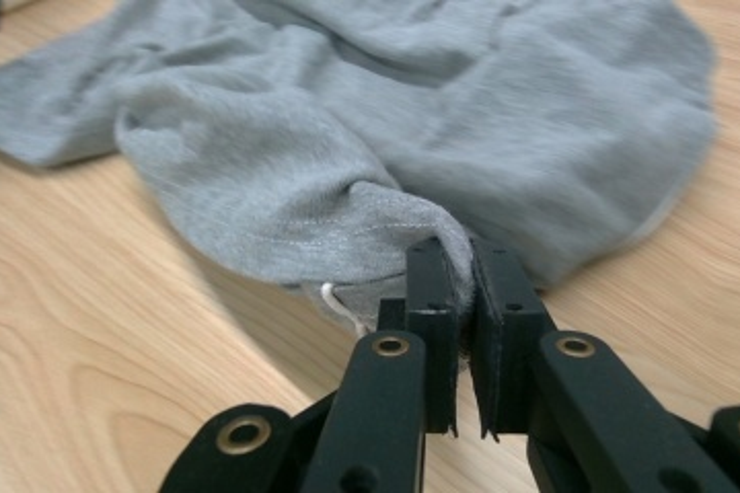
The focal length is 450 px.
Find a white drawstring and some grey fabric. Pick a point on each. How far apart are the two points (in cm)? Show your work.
White drawstring: pixel (327, 294), depth ≈ 13.1 cm
Grey fabric: pixel (237, 109), depth ≈ 17.3 cm
Gap in the image plane ≈ 8.0 cm
Depth gap = 17.3 - 13.1 = 4.2 cm
Total distance = √(gap in the image plane² + depth gap²) = √(8.0² + 4.2²) = 9.0 cm
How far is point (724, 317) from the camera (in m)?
0.17
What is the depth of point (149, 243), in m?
0.20
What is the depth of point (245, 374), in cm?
16.7
